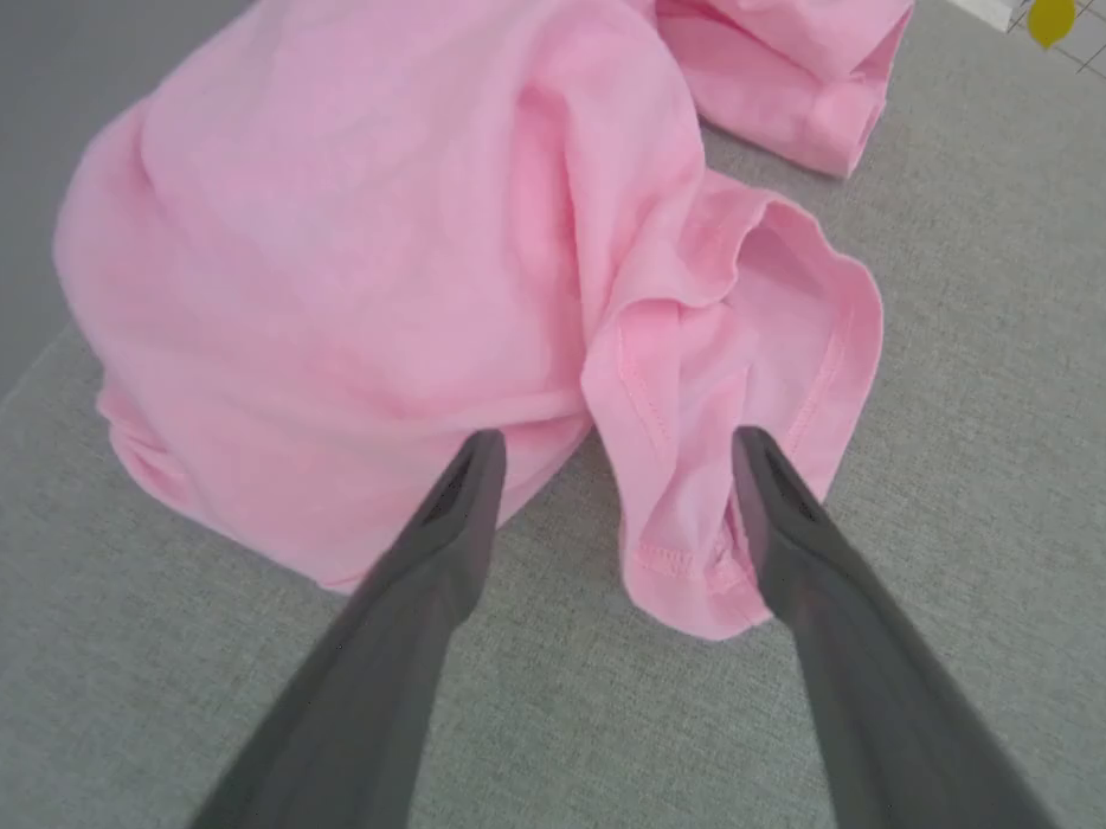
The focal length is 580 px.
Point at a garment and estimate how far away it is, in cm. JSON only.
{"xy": [407, 244], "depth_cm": 13.9}
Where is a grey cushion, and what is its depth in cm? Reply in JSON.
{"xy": [1092, 501], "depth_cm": 18.4}
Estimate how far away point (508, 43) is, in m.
0.15
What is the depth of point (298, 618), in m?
0.16
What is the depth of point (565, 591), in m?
0.16
